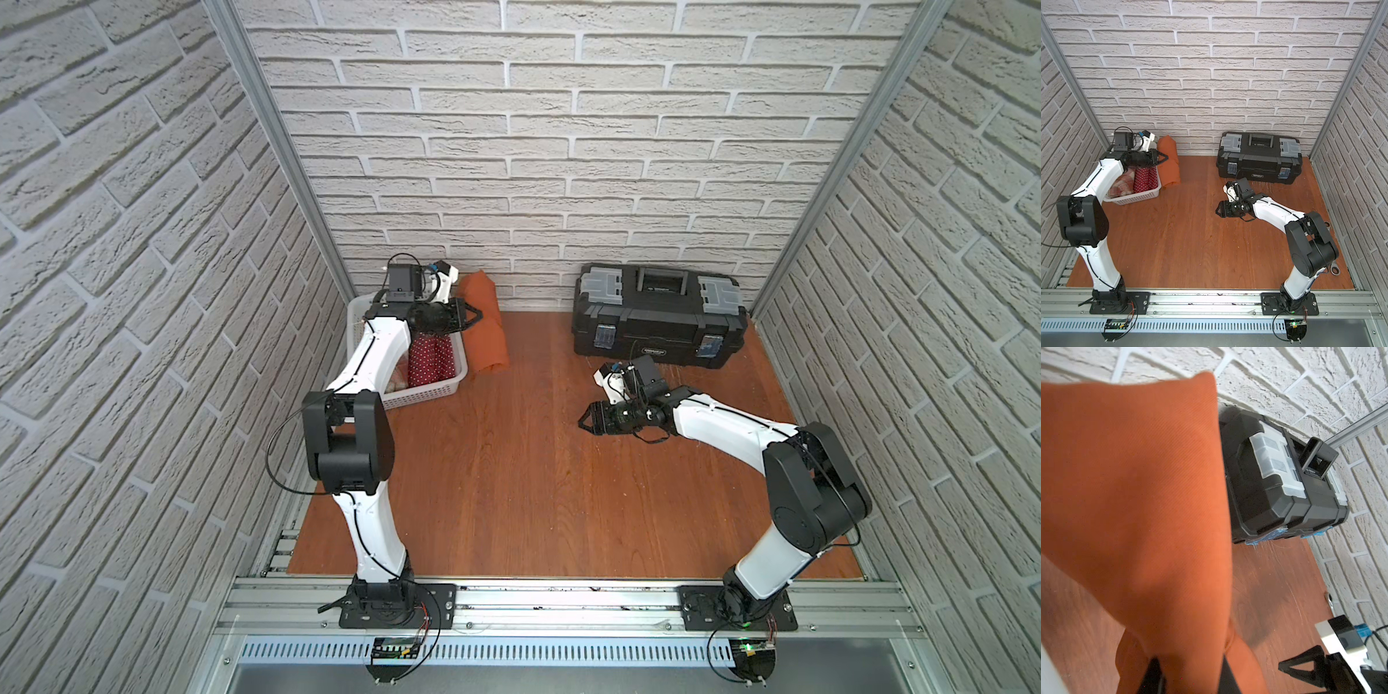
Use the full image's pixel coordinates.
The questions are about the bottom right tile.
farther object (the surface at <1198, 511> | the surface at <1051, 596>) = The surface at <1051, 596>
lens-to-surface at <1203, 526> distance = 62 millimeters
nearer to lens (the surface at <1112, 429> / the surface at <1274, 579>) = The surface at <1112, 429>
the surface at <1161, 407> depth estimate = 60 millimeters
